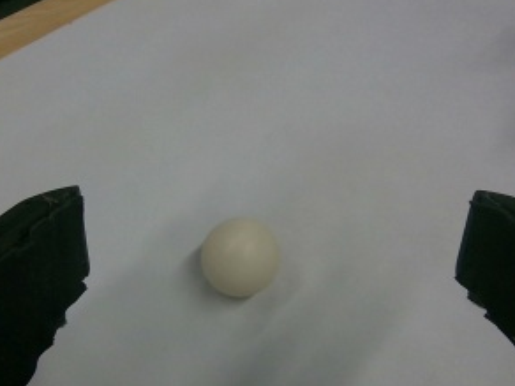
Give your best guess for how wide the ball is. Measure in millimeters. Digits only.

39

